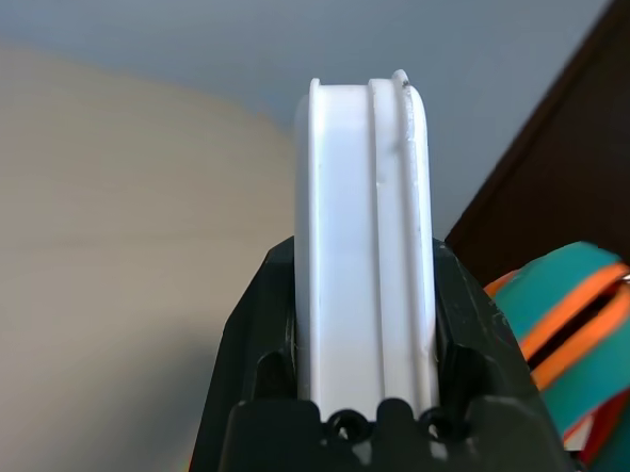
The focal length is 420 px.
[request] depth from camera for pixel <359, 364>
[A] 83mm
[B] 53mm
[reply] A
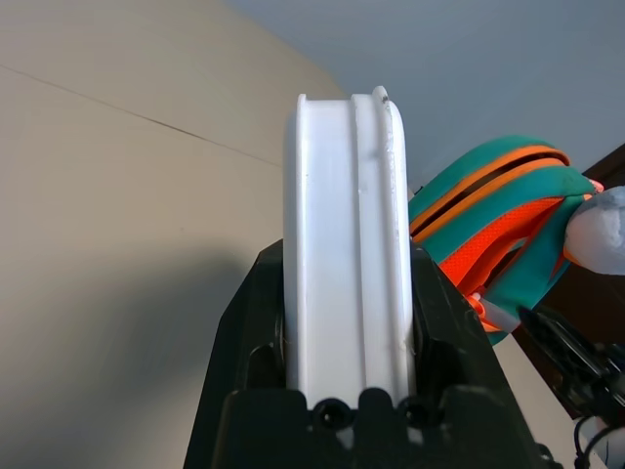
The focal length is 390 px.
[request] depth from camera for pixel <591, 371>
[A] 339mm
[B] 630mm
[reply] A
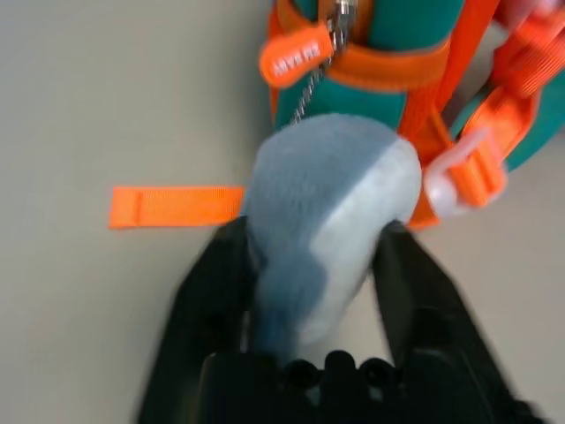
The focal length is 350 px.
[request] depth from camera for pixel <507, 72>
[A] 74mm
[B] 160mm
[reply] B
